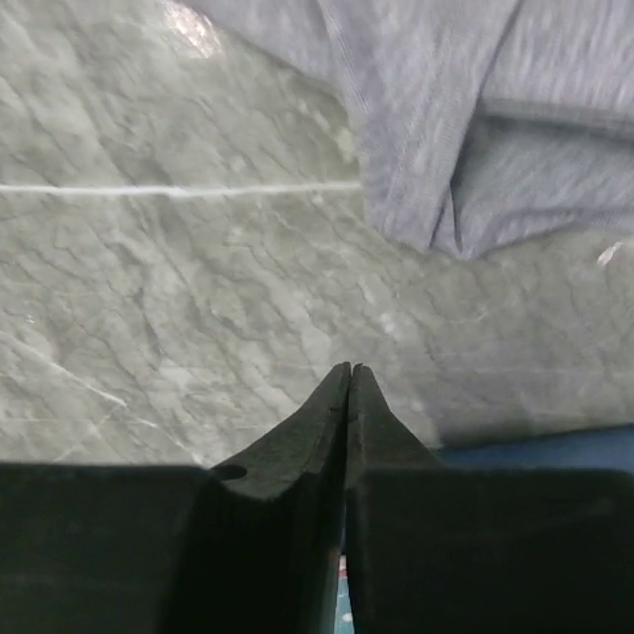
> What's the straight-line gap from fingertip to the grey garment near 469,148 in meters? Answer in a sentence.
The gap from the gripper tips to the grey garment is around 0.072m.
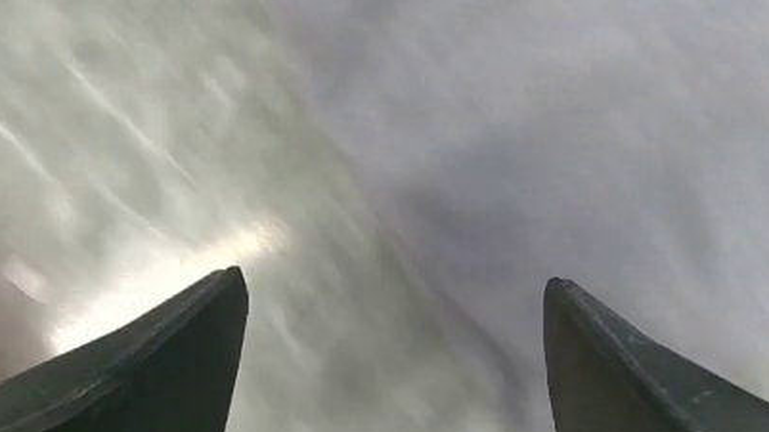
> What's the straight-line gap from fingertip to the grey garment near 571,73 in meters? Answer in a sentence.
The gap from the gripper tips to the grey garment is around 0.174m.
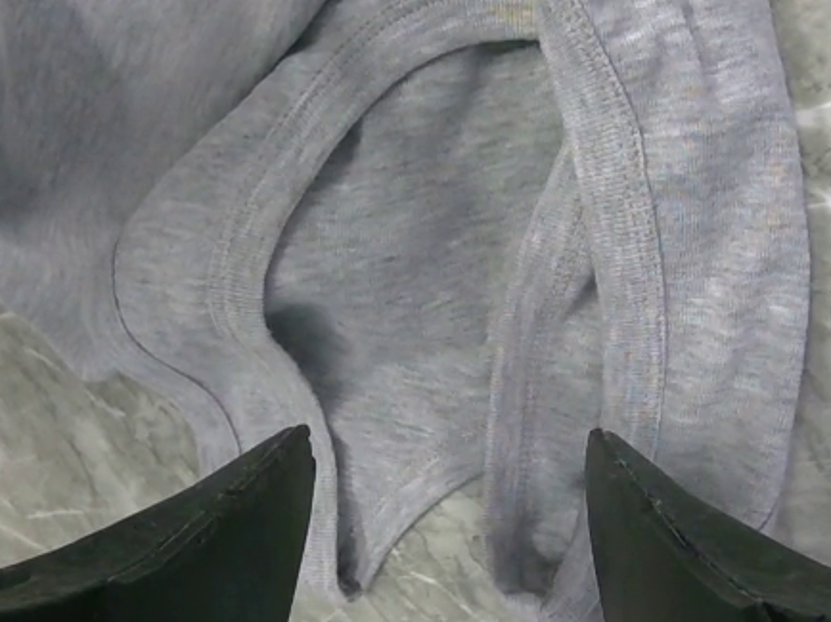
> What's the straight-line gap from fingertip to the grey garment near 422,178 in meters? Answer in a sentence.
The gap from the gripper tips to the grey garment near 422,178 is around 0.071m.
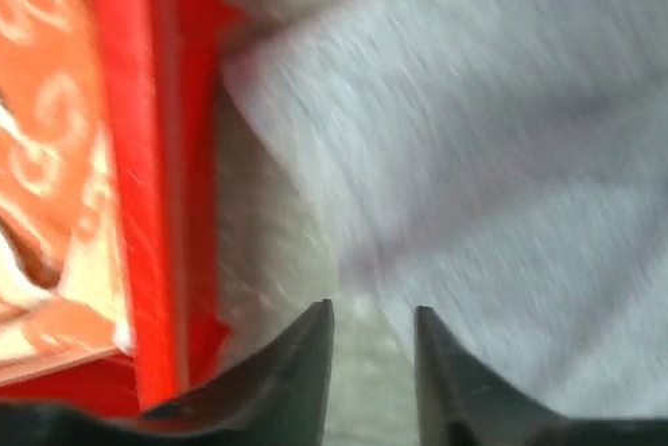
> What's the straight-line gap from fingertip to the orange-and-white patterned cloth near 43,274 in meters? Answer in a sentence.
The gap from the gripper tips to the orange-and-white patterned cloth is around 0.153m.
